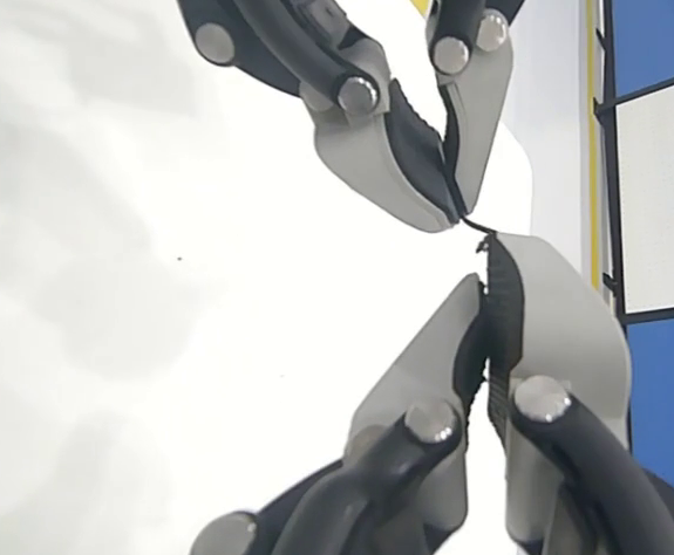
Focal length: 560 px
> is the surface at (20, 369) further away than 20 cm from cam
yes
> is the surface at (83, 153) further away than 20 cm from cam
yes
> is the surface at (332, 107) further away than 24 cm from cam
no
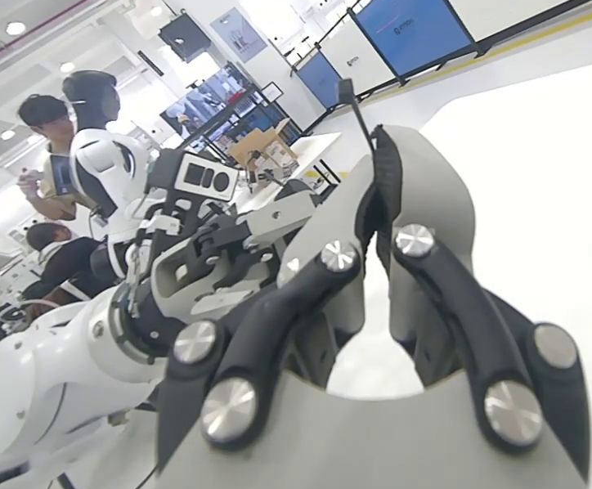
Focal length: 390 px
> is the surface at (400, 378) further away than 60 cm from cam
no
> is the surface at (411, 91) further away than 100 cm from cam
yes
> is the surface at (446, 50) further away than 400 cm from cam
no
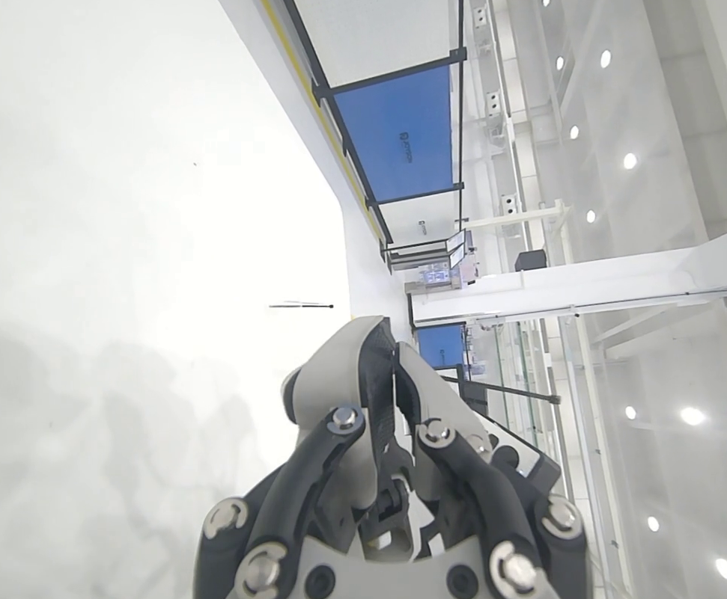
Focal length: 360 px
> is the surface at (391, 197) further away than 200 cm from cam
yes
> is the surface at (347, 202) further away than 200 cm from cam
yes
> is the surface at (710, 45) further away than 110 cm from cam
yes
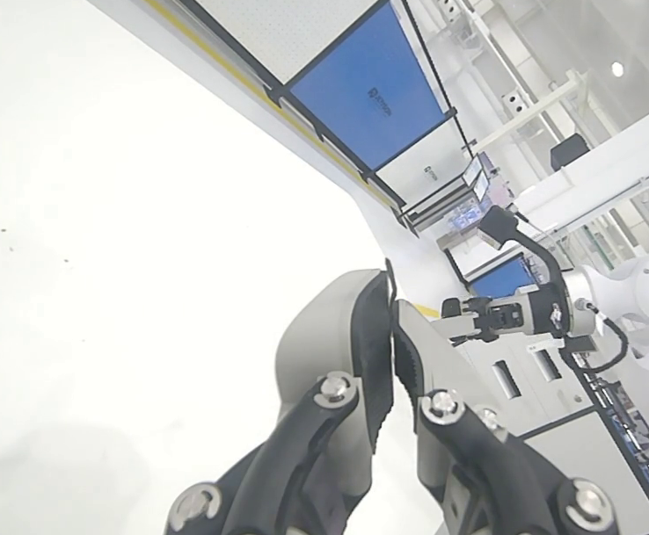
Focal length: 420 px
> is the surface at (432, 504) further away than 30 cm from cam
yes
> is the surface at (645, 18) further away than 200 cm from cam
yes
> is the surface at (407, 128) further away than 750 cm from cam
no
